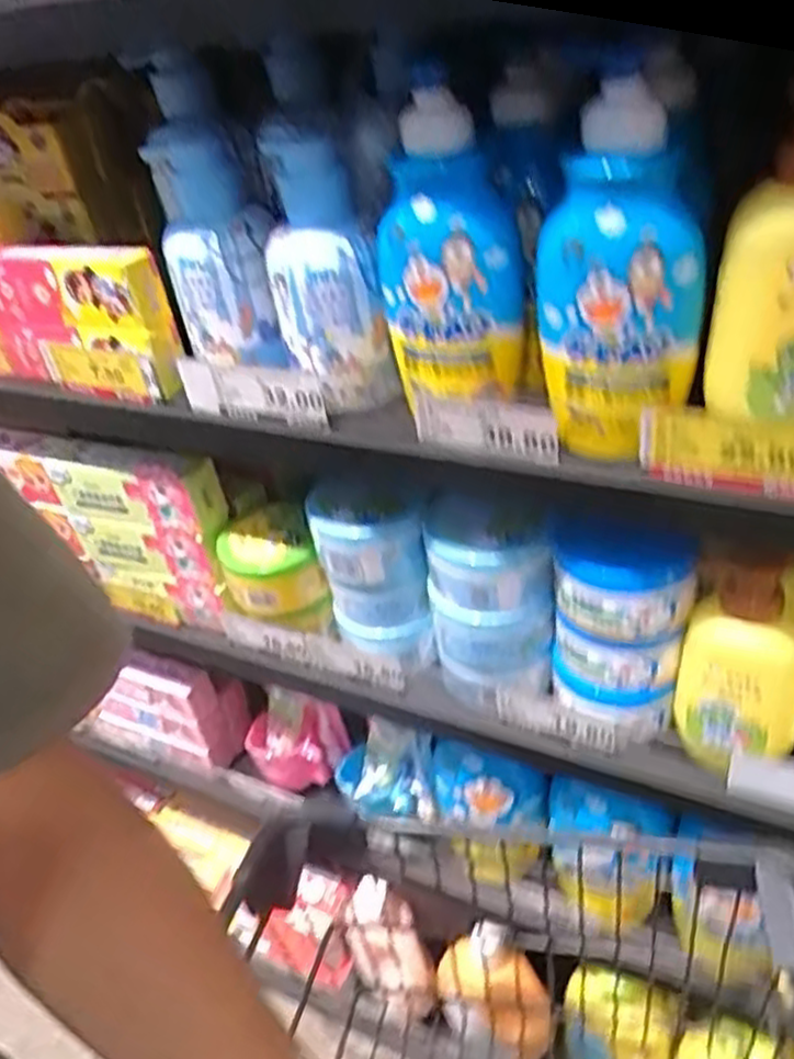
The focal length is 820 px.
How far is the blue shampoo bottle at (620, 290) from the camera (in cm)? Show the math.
Endpoints: (620, 72), (620, 463)
True size ≈ 19.6 cm
Size in pixels = 463 - 72 = 391 px
Distance from the camera = focal length * true size / size in pixels = 820 * 19.6 / 391 = 41.1 cm
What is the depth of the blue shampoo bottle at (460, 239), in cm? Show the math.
Endpoints: (415, 67), (483, 399)
True size ≈ 18.6 cm
Size in pixels = sqrt((483 - 415)^2 + (399 - 67)^2) = 339 px
Distance from the camera = focal length * true size / size in pixels = 820 * 18.6 / 339 = 45.0 cm
